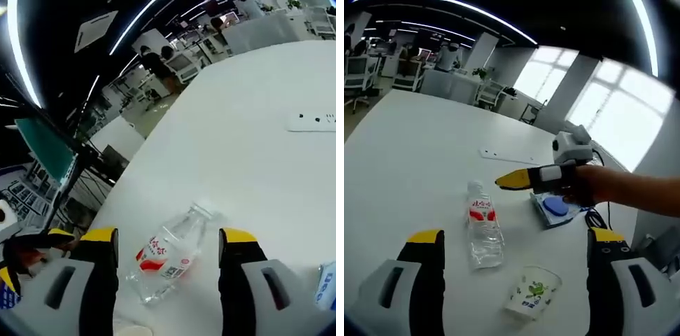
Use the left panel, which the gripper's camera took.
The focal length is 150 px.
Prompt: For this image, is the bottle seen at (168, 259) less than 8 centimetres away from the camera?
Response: no

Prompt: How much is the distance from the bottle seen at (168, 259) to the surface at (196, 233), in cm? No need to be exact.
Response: about 4 centimetres

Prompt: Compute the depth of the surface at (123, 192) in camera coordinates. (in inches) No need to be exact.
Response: about 15 inches

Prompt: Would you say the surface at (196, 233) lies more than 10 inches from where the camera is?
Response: no

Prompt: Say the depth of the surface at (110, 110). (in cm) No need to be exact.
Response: about 279 centimetres

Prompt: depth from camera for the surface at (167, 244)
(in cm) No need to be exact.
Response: about 14 centimetres

